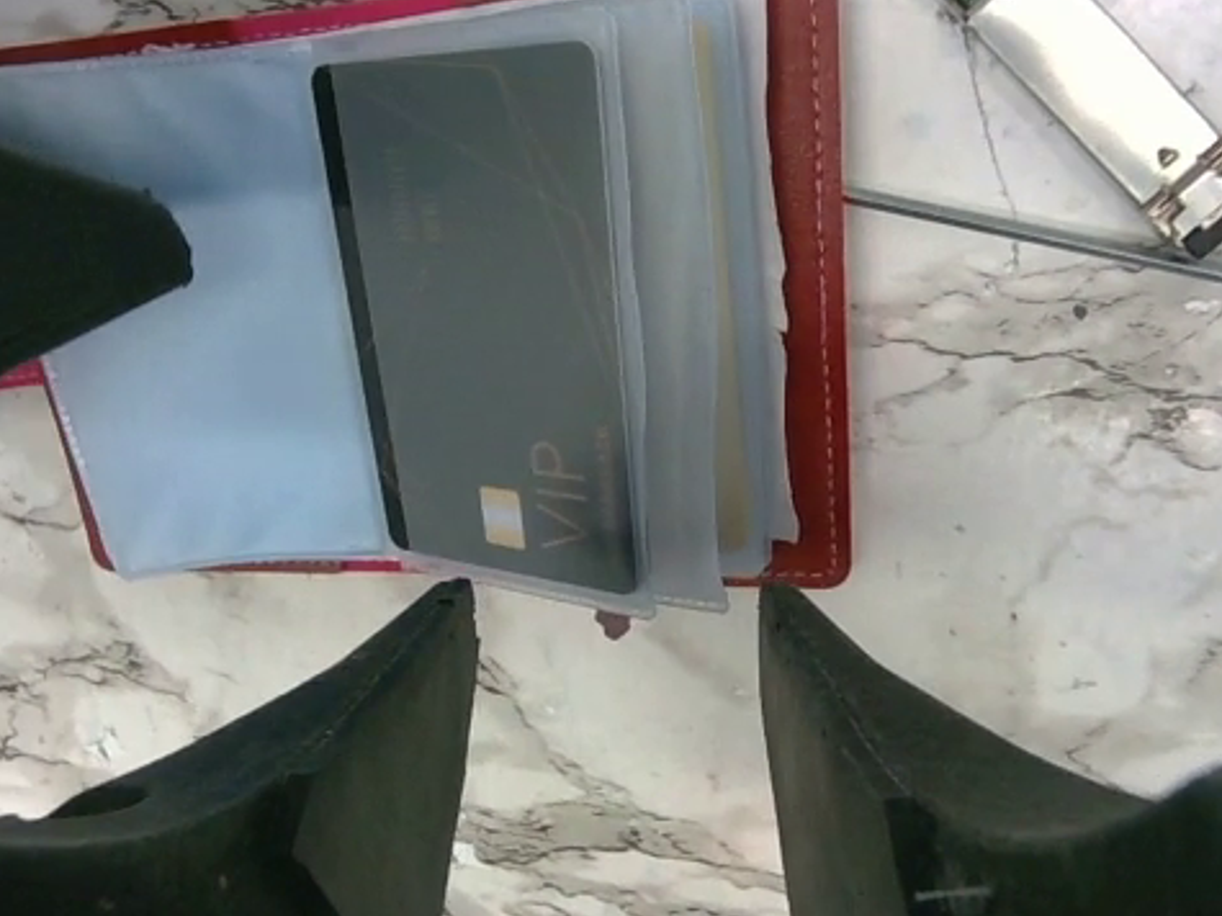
What is the length of the thin dark card at its widest or tallest, whichever is longer?
1: 22 mm
2: 33 mm
3: 78 mm
4: 51 mm
3
Need depth of the thin dark card from the camera.
1: 79 mm
2: 43 mm
3: 145 mm
3
